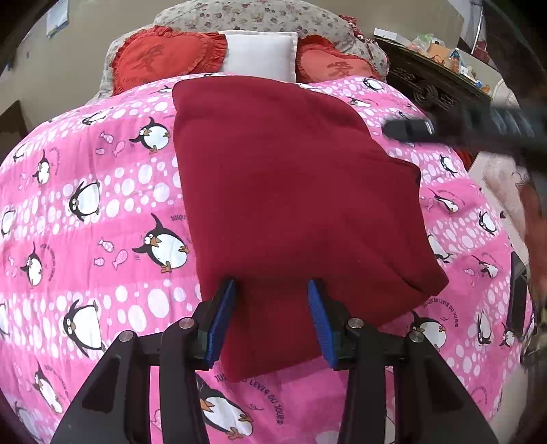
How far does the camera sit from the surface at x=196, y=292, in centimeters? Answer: 15 centimeters.
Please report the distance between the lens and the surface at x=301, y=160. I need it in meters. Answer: 0.15 meters.
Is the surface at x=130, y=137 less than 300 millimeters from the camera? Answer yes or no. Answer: Yes.
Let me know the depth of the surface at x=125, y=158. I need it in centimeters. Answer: 19 centimeters.
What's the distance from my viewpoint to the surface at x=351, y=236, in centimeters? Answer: 13 centimeters.
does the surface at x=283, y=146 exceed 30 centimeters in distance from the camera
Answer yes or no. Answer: No.
